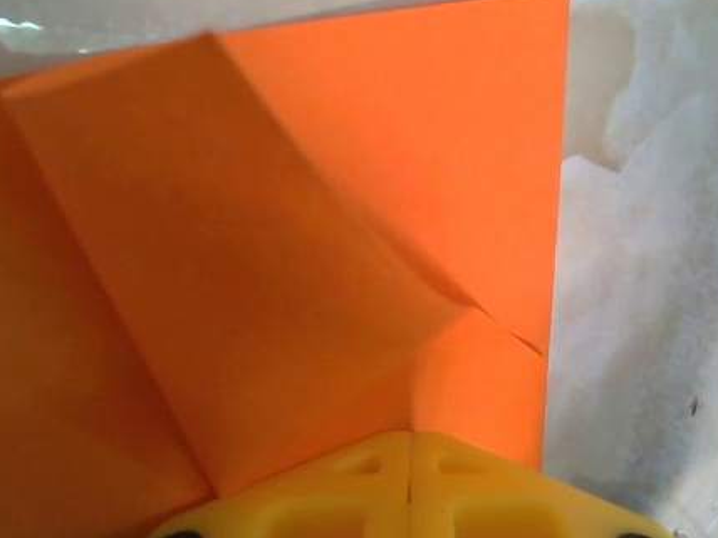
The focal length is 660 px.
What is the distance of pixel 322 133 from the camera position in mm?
68

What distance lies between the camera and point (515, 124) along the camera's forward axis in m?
0.088

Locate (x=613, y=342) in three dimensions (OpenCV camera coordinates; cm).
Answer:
(5.3, 1.5, 13.5)

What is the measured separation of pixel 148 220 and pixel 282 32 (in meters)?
0.022

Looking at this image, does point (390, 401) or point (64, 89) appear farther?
point (390, 401)

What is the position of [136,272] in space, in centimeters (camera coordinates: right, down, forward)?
(-2.0, 0.0, 6.0)

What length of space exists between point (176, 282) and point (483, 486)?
0.041 m

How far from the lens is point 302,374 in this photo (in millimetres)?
76

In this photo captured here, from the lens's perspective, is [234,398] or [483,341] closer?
[234,398]

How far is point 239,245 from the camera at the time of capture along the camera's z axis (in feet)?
0.215

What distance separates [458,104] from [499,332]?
0.038 metres

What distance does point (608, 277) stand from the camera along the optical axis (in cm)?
12.4

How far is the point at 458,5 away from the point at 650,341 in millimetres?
103

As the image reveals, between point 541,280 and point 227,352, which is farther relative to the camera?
point 541,280

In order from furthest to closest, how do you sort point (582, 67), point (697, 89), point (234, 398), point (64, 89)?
1. point (697, 89)
2. point (582, 67)
3. point (234, 398)
4. point (64, 89)

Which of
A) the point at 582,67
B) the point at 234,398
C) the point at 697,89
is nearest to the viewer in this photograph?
the point at 234,398

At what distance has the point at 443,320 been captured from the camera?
0.297ft

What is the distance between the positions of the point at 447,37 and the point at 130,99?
38 mm

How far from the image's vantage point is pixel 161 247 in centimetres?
6.1

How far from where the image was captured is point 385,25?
0.069 metres

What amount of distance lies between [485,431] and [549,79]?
5.6 centimetres

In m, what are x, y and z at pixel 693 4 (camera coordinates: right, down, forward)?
(0.061, -0.048, 0.113)

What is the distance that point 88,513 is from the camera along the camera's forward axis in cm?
6.5
